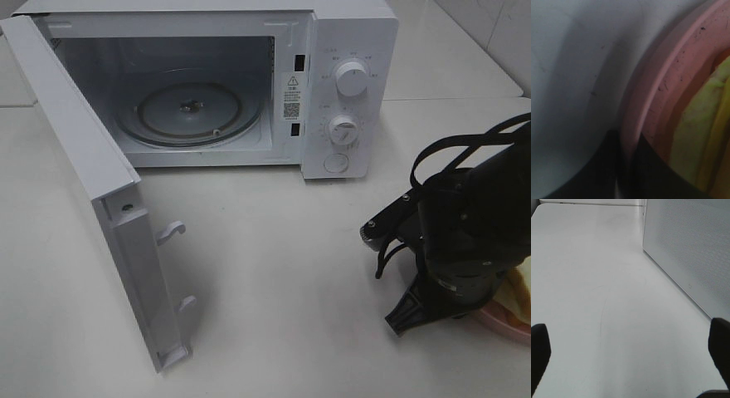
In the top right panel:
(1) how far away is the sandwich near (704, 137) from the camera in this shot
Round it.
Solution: 0.13 metres
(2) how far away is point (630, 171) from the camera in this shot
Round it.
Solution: 0.10 metres
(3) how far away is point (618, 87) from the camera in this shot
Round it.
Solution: 0.12 metres
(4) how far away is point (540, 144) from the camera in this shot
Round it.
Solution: 0.11 metres
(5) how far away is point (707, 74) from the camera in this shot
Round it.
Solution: 0.13 metres
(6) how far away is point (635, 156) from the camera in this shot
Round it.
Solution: 0.09 metres
